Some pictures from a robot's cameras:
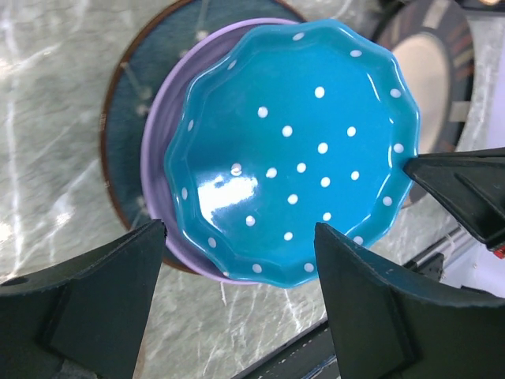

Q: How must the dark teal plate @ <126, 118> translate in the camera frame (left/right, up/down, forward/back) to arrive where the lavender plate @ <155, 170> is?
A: 3.3 centimetres right; 4.1 centimetres down; 3.5 centimetres back.
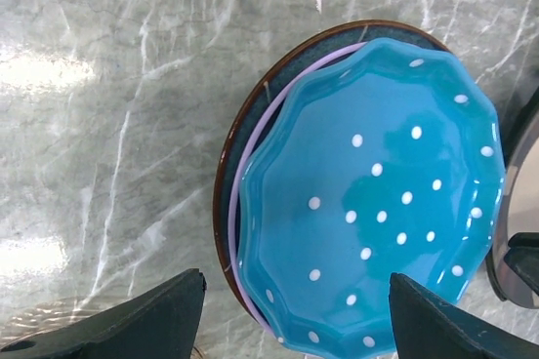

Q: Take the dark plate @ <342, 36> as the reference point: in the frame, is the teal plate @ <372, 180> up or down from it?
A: Down.
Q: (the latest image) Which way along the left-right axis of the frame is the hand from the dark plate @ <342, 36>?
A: Left.
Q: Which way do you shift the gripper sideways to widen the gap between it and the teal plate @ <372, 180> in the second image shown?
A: Left.
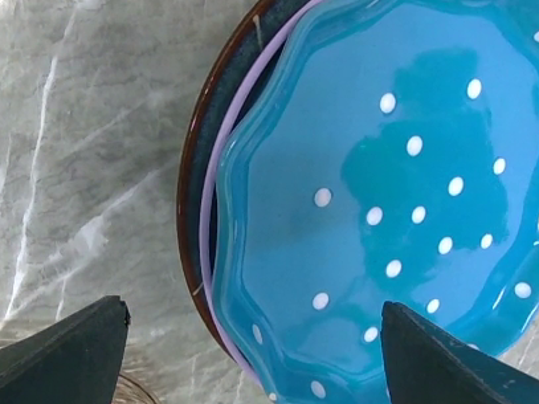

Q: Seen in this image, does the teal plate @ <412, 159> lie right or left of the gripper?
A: Right.
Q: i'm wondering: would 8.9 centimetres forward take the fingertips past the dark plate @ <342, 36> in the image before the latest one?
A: No.
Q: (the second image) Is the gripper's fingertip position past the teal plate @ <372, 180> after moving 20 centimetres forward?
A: Yes.
